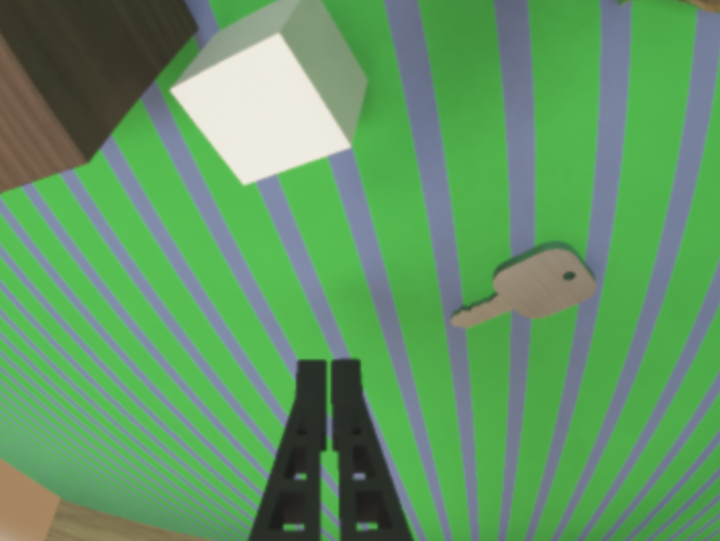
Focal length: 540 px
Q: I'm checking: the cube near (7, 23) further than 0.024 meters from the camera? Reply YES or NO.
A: YES.
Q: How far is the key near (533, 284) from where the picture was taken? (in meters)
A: 0.152 meters.
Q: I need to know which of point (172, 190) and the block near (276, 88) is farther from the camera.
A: Point (172, 190).
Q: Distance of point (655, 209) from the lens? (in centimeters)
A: 12.8 centimeters.
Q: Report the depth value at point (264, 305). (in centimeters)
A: 18.4 centimeters.
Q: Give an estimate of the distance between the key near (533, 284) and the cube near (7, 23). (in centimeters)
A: 14.2 centimeters.
